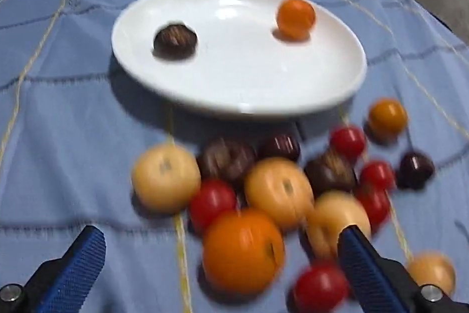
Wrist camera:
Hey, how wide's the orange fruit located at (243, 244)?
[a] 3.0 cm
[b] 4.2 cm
[b] 4.2 cm
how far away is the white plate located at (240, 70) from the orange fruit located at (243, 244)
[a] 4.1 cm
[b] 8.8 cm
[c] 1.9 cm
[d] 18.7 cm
[d] 18.7 cm
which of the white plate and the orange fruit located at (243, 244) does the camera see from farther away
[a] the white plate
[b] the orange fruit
[a] the white plate
